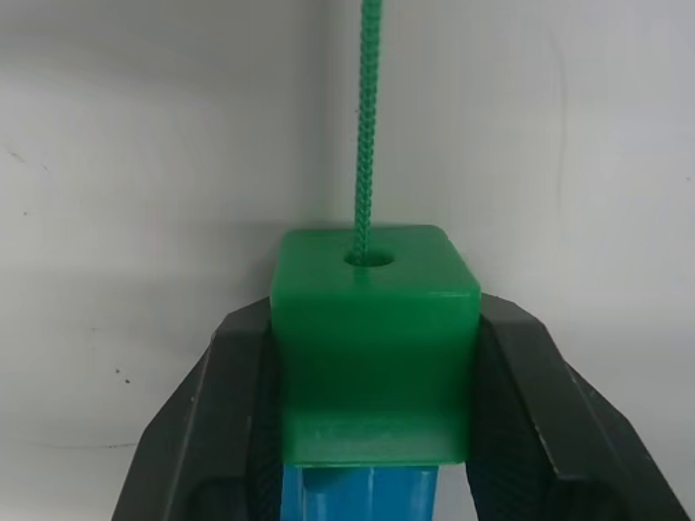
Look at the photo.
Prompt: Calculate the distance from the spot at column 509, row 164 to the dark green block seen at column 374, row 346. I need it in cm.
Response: 3.9 cm

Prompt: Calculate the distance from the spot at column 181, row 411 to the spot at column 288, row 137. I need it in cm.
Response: 4.5 cm

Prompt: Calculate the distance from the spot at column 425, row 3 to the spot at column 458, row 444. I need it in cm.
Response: 6.5 cm

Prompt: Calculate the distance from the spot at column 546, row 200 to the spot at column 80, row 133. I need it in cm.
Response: 7.8 cm

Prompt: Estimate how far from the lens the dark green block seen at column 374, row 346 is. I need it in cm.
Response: 7.5 cm

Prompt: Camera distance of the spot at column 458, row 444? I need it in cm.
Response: 8.2 cm

